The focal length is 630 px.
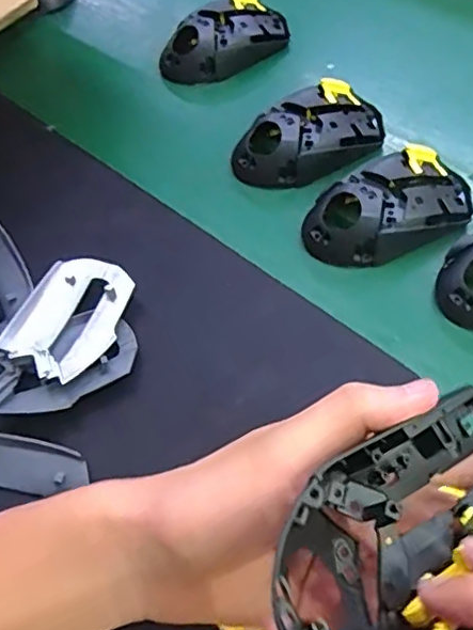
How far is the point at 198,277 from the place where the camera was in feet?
1.294

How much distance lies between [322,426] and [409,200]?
0.226 metres

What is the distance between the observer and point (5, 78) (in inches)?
20.76

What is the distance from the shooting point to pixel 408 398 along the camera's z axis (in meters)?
0.218

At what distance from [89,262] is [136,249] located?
1.33 inches

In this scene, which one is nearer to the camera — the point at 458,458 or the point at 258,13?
the point at 458,458

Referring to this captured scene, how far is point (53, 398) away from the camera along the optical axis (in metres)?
0.351

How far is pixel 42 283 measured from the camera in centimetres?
38.6

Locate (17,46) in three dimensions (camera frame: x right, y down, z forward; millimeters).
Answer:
(-190, -235, 545)

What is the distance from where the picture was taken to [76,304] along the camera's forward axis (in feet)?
1.276

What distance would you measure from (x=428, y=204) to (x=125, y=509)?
0.269 metres

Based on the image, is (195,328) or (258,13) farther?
(258,13)

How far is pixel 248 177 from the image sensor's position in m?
0.448

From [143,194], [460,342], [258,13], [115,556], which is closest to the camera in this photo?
[115,556]

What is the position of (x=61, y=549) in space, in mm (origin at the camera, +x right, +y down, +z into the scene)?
(-65, 87, 245)

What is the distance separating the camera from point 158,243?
410mm

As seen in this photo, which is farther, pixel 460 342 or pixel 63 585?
pixel 460 342

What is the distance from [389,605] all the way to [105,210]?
0.311 m

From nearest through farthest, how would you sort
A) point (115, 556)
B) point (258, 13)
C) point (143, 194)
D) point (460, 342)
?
1. point (115, 556)
2. point (460, 342)
3. point (143, 194)
4. point (258, 13)

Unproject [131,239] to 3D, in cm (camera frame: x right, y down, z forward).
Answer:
(-6.8, -5.1, 41.6)

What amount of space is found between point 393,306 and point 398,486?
0.580 ft

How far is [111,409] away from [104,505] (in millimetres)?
124

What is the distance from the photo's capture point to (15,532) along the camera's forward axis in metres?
0.253
